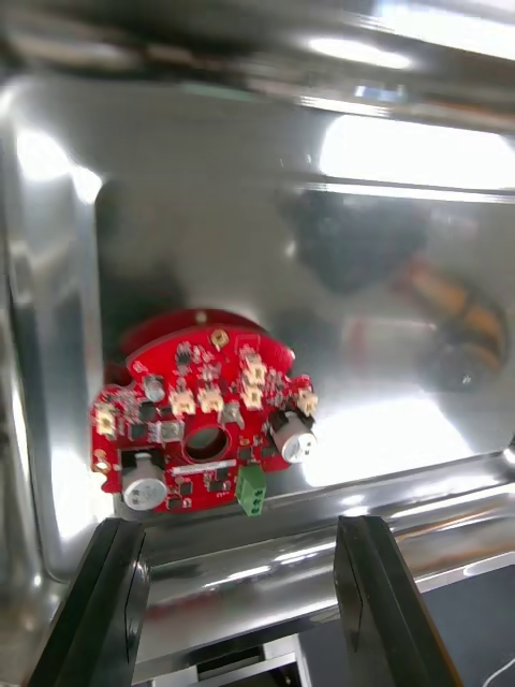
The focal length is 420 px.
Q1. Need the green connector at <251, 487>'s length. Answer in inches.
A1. 0.8 in

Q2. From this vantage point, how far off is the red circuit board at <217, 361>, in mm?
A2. 159 mm

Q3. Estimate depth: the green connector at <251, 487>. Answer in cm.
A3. 17.8 cm

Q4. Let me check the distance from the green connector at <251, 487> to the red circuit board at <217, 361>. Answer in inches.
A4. 2.4 in

